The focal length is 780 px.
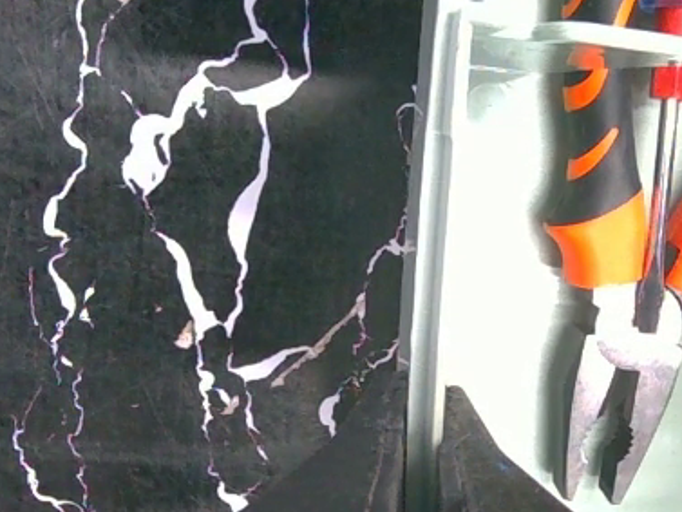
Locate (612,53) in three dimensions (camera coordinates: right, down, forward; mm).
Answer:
(59, -44, 166)

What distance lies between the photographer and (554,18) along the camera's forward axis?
18.8 cm

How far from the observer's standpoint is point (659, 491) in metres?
0.237

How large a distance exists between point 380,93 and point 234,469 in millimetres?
114

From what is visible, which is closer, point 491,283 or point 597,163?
point 597,163

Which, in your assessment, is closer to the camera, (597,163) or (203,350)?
(597,163)

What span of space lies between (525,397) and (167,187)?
0.115 metres

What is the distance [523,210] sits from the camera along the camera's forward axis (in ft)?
0.690

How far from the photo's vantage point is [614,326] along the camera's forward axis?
20.7 centimetres

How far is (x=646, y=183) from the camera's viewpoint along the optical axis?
7.96 inches

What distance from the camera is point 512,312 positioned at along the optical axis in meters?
0.218

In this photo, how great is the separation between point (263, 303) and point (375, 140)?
0.054 metres

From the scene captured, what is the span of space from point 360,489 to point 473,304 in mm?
130

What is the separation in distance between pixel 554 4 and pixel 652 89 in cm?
3.2

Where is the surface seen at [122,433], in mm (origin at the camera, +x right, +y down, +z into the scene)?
(-60, 50, 223)

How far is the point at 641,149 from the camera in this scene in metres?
0.200

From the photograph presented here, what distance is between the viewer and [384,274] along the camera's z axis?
219 millimetres

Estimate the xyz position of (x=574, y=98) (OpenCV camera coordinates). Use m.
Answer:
(0.058, -0.039, 0.191)

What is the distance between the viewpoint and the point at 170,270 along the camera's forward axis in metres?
0.215

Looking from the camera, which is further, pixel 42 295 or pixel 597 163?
pixel 42 295

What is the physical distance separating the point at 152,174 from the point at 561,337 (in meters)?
0.120
